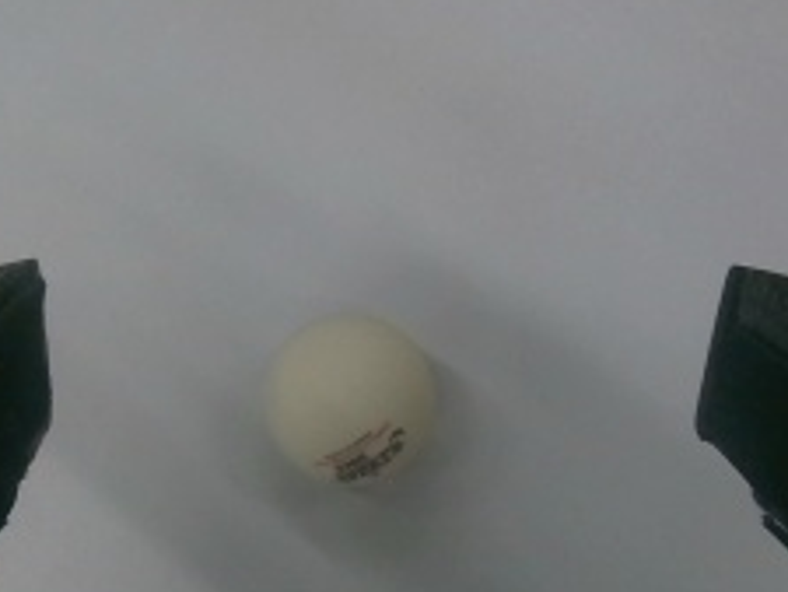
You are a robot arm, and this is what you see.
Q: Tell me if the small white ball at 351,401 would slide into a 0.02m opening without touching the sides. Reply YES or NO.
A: NO
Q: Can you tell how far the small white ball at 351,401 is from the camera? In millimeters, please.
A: about 165mm
